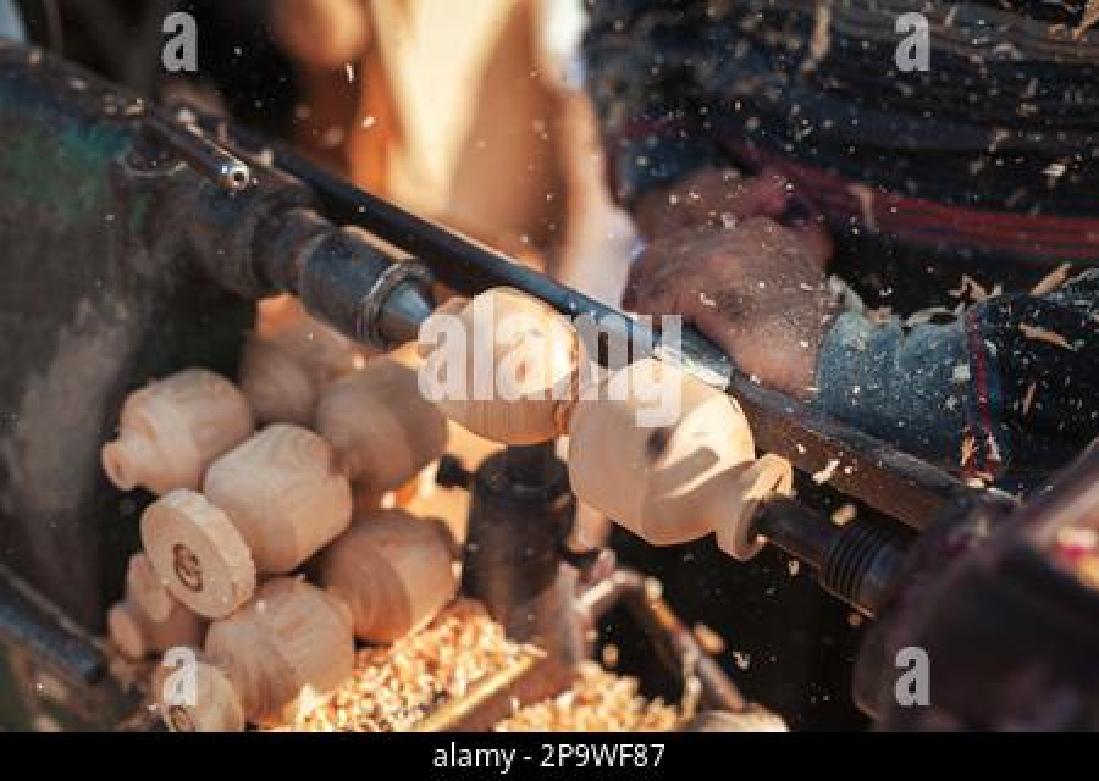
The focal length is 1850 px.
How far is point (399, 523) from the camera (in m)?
1.129
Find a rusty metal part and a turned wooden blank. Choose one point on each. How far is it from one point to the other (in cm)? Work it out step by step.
Rusty metal part: at (201, 154), depth ~ 100.8 cm
Turned wooden blank: at (670, 460), depth ~ 91.1 cm
Offset across the image ~ 29.8 cm
Depth offset = 100.8 - 91.1 = 9.7 cm
Straight-line distance = sqrt(offset across the image**2 + depth offset**2) = sqrt(29.8**2 + 9.7**2) = 31.3 cm
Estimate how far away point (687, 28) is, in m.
1.473
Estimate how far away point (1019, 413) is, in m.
1.043
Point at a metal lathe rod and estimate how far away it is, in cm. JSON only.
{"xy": [694, 355], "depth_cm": 98.3}
